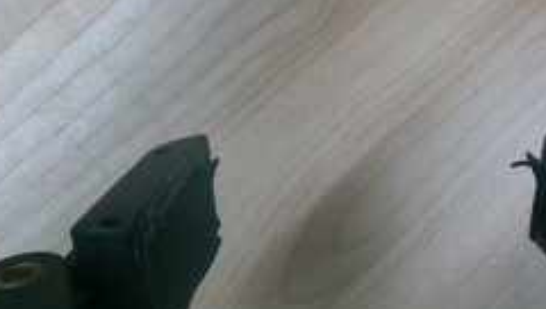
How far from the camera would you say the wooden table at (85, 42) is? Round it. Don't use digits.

Sixteen centimetres.

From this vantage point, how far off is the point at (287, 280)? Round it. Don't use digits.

Fifteen centimetres.

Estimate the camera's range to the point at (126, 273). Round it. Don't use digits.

Seven centimetres.

